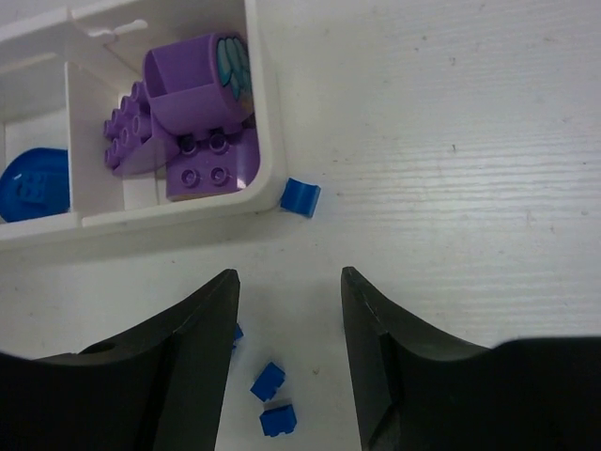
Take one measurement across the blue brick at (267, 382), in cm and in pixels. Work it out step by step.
Actual size ≈ 1.8 cm
Edge pixels: (258, 397), (278, 368)
Size in pixels = sqrt((278 - 258)^2 + (397 - 368)^2) = 35 px
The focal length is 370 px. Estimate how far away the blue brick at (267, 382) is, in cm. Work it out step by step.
Distance from the camera = focal length * actual size / size in pixels = 370 * 1.8 / 35 = 19.0 cm
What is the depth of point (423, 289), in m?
0.179
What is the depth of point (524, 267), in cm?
17.0
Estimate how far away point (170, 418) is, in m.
0.074
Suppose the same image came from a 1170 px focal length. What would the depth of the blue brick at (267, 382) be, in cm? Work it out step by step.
Distance from the camera = focal length * actual size / size in pixels = 1170 * 1.8 / 35 = 60.2 cm
